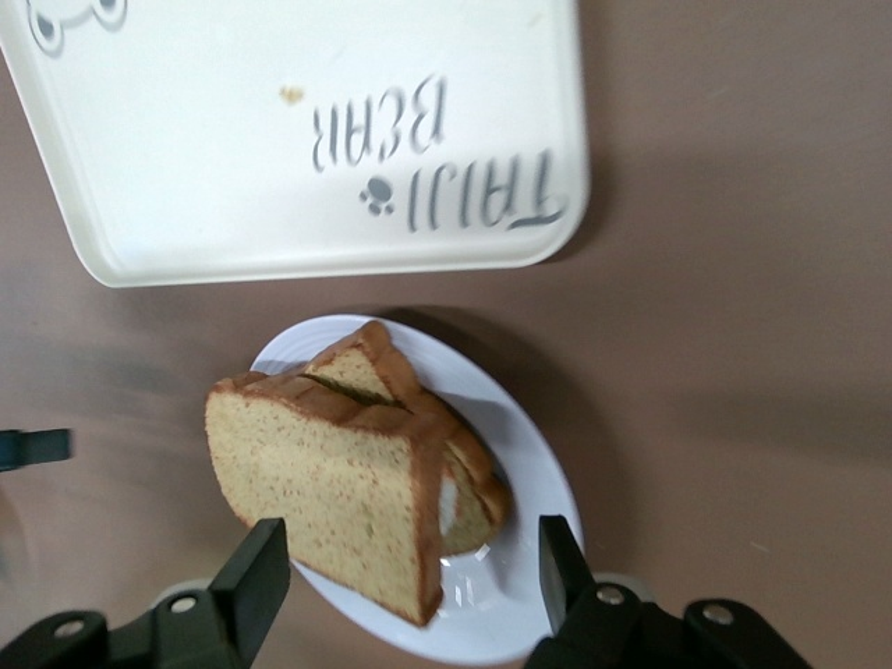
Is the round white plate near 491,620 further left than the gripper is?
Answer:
No.
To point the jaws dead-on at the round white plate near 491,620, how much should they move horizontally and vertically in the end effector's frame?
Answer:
Right by 36 mm, down by 116 mm.
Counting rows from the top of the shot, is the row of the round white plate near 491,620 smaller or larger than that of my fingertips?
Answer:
Larger.
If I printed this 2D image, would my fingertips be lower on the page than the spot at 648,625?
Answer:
No.
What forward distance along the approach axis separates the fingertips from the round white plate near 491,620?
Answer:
126 mm.
